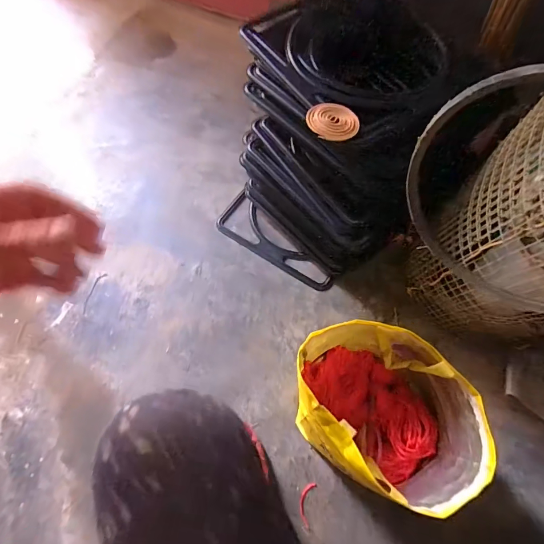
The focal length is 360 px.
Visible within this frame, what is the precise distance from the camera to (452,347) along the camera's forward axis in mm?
757

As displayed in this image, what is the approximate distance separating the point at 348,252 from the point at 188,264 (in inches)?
14.99

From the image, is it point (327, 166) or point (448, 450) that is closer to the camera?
point (448, 450)

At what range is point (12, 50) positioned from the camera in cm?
153.2

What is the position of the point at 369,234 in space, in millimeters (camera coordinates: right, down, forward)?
(205, -80, 761)

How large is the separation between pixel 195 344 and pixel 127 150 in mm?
611

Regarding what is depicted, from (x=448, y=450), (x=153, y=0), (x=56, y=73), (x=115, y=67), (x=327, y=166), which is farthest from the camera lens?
(x=153, y=0)

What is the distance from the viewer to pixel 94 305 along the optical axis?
84.0 cm

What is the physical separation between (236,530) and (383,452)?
0.420m

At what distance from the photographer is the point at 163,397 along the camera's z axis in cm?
32.5

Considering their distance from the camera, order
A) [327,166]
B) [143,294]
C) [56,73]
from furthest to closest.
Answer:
[56,73]
[143,294]
[327,166]

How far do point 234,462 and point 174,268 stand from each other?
0.625 meters

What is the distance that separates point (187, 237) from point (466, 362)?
694 millimetres

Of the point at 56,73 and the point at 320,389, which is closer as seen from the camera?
the point at 320,389

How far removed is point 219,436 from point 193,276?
58.7 cm

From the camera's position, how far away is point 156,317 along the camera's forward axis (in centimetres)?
81.6

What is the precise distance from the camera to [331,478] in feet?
2.229

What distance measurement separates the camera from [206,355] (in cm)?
78.8

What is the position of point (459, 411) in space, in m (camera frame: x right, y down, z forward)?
(0.283, 0.210, 0.547)

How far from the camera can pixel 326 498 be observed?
2.183ft

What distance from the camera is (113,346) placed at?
0.795 meters

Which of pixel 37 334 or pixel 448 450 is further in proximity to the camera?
pixel 37 334

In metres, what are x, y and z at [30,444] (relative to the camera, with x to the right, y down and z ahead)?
(-0.486, 0.347, 0.729)
